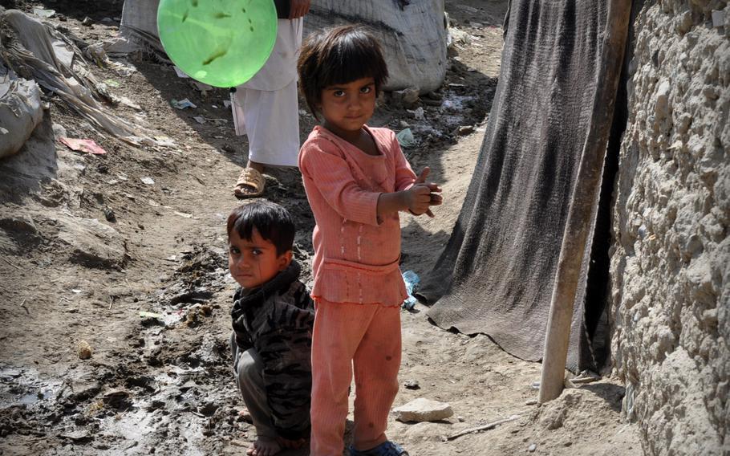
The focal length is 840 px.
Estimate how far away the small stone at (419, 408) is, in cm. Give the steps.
Endpoints: (392, 411), (452, 408)
Physical span ~ 21.9 cm
Span in the image = sqrt((452 - 392)**2 + (411 - 408)**2) = 60 px
Depth = focal length * physical span / span in the image = 840 * 21.9 / 60 = 306.6 cm
